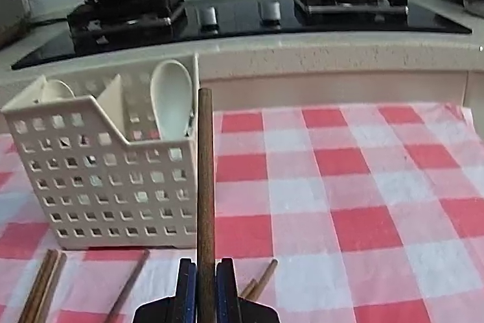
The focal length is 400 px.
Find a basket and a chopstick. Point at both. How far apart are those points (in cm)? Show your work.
Basket: pixel (106, 187), depth ≈ 31.3 cm
Chopstick: pixel (128, 286), depth ≈ 31.1 cm
Gap in the image plane ≈ 8.2 cm
Depth gap = 31.3 − 31.1 = 0.2 cm
Total distance = √(gap in the image plane² + depth gap²) = √(8.2² + 0.2²) = 8.2 cm
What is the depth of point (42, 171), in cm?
31.0
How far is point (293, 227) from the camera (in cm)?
35.0
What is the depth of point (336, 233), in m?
0.34
